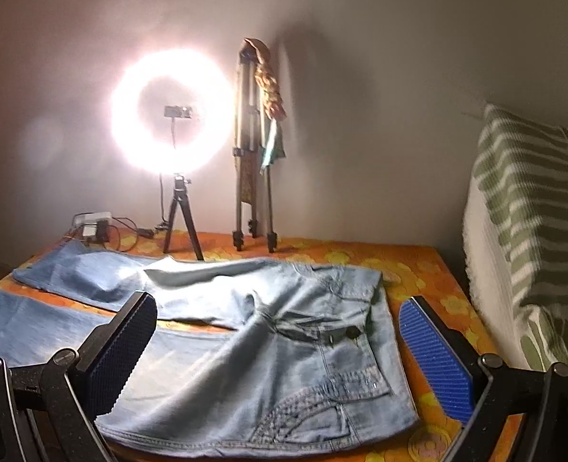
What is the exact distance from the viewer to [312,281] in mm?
569

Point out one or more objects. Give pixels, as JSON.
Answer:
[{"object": "table", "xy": [418, 450]}]

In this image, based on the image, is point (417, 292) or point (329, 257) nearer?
point (417, 292)

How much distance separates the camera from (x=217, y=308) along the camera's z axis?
1.724 ft

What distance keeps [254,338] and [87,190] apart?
77.1 centimetres

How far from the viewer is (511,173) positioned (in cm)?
48.7

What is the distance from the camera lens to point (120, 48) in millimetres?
610

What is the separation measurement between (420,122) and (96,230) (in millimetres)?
949

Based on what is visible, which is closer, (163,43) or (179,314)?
(179,314)

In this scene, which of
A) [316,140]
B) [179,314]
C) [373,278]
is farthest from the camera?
[316,140]

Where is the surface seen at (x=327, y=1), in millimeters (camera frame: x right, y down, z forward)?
(108, -542, 536)

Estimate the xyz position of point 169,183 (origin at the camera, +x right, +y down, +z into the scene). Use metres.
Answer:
(-0.318, -0.131, 0.766)

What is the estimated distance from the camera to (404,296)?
1.850 feet

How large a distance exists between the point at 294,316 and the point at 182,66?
593 mm

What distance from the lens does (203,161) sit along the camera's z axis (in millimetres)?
746

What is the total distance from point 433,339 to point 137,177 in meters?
0.85

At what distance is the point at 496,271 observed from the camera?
511 mm

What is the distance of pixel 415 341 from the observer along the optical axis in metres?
0.10
